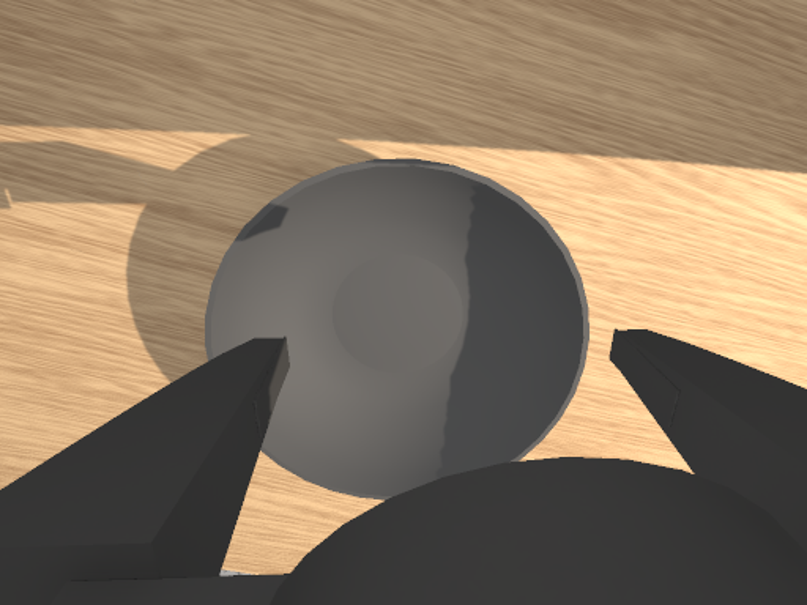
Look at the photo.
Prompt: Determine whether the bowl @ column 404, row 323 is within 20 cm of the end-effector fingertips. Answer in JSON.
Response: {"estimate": true}

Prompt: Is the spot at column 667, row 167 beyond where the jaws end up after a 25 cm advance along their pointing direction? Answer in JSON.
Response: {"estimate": false}

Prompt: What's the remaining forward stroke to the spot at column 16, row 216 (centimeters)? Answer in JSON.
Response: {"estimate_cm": 14.1}

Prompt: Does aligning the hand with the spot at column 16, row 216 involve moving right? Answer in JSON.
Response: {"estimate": false}

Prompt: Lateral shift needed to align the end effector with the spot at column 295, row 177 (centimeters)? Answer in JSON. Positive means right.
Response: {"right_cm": -6.9}

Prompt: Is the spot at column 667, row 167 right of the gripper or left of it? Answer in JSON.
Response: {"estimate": "right"}

